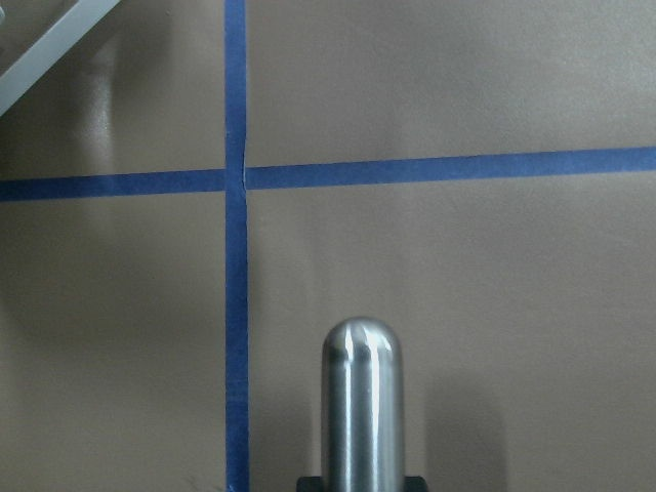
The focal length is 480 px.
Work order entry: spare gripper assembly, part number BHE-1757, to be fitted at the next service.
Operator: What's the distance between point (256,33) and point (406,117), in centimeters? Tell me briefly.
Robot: They're about 7.6 cm apart.
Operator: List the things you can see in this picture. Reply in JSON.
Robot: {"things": ["shiny metal cylinder with a rounded end", "blue tape strips", "flat brownish-grey surface", "pale straight bar in the top left corner"]}
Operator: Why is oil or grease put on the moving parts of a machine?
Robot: It reduces friction and wear between the parts.
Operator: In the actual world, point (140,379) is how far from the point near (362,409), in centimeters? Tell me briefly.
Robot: It's about 10.2 cm.
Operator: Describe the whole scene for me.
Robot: The camera looks at a flat brownish-grey surface marked with blue strips that cross each other. A shiny metal cylinder with a rounded end rises from the bottom edge of the view. Part of a pale straight bar shows in the top left corner.
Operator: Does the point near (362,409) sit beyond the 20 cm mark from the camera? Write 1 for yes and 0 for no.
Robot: 0
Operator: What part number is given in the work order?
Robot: The part number is BHE-1757.
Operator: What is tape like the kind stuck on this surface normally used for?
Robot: It is normally used for masking off or marking out areas on a surface.
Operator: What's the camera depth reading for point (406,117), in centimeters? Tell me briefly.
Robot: That's 19.9 cm.
